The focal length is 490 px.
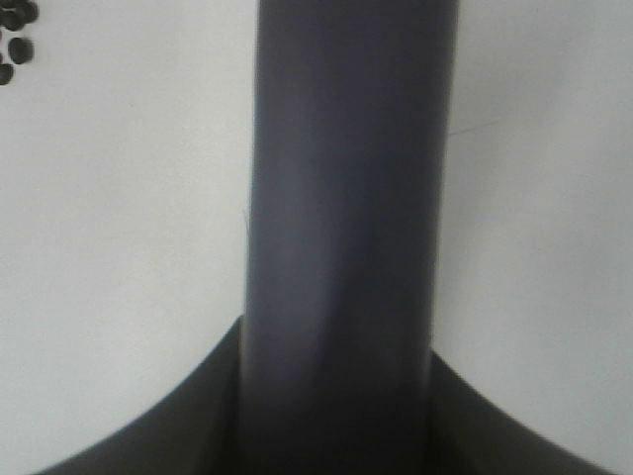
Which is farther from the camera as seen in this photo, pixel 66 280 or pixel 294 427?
pixel 66 280

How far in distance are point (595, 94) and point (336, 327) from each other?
0.665 feet

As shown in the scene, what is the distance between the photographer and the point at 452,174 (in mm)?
232

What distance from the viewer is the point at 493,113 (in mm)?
228

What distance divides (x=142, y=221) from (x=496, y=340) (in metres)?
0.18

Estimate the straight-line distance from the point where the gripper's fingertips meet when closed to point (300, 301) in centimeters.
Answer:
4.1

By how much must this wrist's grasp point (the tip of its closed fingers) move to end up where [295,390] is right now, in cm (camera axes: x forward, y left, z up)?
(-3.7, 0.4, 0.3)

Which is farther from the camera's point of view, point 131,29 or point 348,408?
point 131,29

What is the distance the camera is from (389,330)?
3.42 inches

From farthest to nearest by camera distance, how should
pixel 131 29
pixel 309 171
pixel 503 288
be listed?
pixel 503 288
pixel 131 29
pixel 309 171

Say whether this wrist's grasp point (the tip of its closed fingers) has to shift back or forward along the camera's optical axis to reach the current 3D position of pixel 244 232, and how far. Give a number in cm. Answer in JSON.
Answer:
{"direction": "forward", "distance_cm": 11.4}

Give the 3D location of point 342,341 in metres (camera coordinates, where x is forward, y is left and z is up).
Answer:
(0.083, -0.004, -0.020)

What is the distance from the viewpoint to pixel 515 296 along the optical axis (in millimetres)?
242

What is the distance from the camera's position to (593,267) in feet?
0.79

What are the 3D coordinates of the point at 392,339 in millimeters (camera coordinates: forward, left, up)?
(87, -13, -21)

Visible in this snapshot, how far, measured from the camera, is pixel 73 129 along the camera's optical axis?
22.5 cm

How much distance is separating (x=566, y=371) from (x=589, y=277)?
0.161 ft

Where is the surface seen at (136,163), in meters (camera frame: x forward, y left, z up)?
(0.228, 0.082, 0.026)

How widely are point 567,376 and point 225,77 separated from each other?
22.1 cm

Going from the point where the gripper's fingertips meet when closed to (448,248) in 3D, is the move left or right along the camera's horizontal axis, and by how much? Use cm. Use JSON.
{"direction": "right", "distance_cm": 6.3}

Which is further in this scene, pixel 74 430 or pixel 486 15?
pixel 74 430

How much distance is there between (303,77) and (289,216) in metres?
0.02

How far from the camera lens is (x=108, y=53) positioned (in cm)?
22.0

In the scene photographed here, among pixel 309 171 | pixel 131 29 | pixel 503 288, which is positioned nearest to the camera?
pixel 309 171

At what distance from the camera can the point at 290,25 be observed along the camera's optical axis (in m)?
0.08

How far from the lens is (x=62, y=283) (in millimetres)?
237
